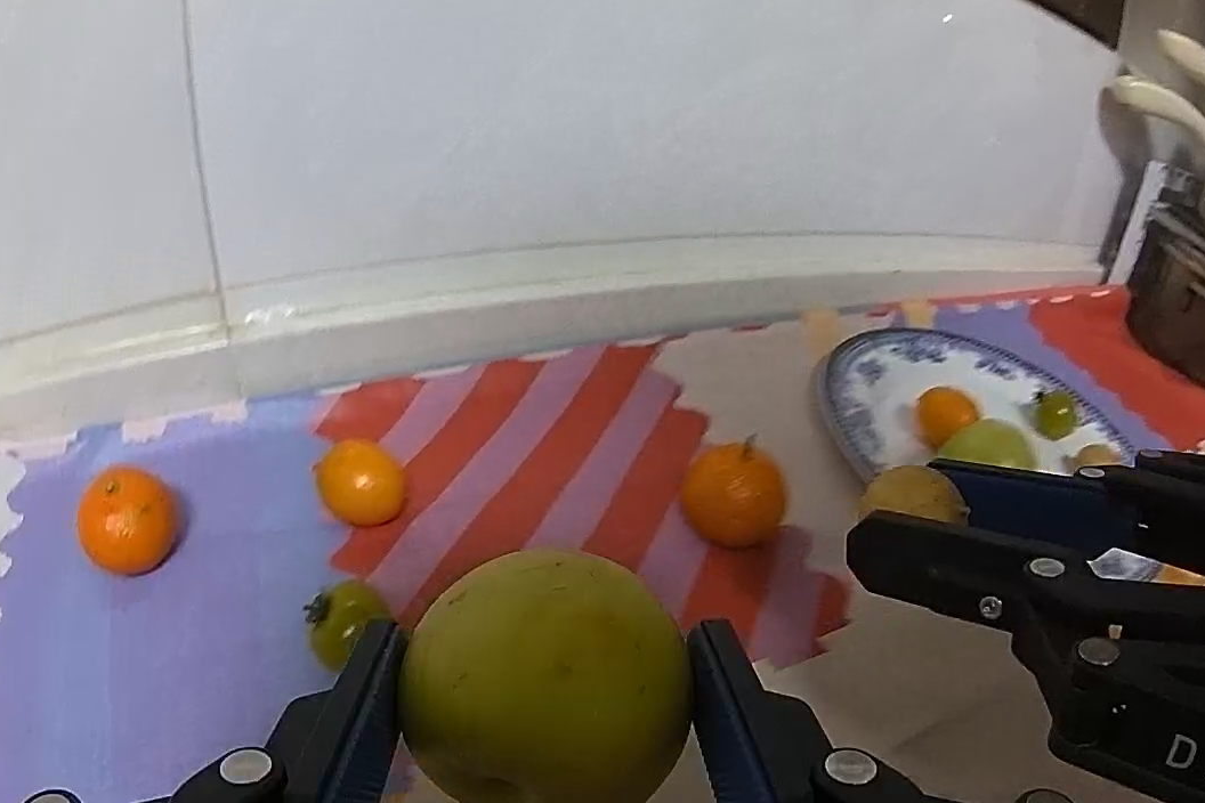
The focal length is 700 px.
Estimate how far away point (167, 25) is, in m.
0.201
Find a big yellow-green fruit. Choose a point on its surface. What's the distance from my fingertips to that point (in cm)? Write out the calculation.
Where the fingertips would meet: pixel (546, 639), depth ≈ 13.1 cm
Big yellow-green fruit: pixel (547, 689), depth ≈ 8.8 cm
Forward = object depth − fingertip depth = 8.8 − 13.1 = -4.3 cm
Right of the fingertips ≈ 0.0 cm
Down from the fingertips ≈ -0.4 cm
Straight-line distance = √(forward² + right² + down²) = √((-4.3)² + 0.0² + (-0.4)²) = 4.3 cm
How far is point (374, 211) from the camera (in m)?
0.286
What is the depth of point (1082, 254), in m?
0.486
